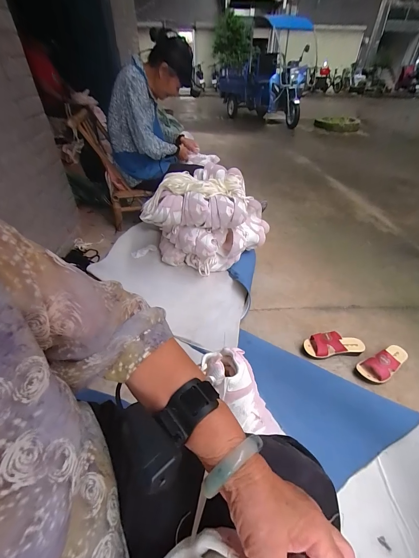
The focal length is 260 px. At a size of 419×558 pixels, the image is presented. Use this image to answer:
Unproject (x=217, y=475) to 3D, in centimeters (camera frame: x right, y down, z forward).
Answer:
(0.6, 16.0, 20.9)

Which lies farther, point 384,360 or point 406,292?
point 406,292

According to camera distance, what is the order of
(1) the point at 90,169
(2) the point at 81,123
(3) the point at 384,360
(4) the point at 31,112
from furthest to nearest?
(1) the point at 90,169 > (2) the point at 81,123 > (4) the point at 31,112 > (3) the point at 384,360

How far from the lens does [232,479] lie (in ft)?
0.682

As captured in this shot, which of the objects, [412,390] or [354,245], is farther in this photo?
[354,245]

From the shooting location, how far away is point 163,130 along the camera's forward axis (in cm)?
146.1

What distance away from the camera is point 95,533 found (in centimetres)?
22.8

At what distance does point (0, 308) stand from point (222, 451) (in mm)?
200

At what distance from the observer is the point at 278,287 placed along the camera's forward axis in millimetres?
1208

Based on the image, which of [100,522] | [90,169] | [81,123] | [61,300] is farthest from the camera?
[90,169]

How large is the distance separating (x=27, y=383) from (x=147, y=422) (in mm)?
112

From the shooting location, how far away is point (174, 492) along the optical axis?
0.285 metres

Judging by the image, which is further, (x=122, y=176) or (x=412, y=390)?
(x=122, y=176)

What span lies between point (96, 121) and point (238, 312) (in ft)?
4.488

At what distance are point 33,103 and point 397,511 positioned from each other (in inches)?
71.61

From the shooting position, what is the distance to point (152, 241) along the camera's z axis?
4.951 feet

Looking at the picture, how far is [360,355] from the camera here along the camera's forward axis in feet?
3.083

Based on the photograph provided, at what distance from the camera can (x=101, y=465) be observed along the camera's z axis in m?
0.274

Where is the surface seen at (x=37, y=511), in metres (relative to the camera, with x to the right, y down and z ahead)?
(-0.111, 0.151, 0.166)

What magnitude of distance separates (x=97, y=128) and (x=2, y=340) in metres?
1.686

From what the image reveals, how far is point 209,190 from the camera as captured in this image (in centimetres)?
108.6

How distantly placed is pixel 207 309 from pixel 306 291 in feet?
1.605

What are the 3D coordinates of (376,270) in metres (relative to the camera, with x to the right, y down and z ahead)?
(0.926, -0.046, 1.418)
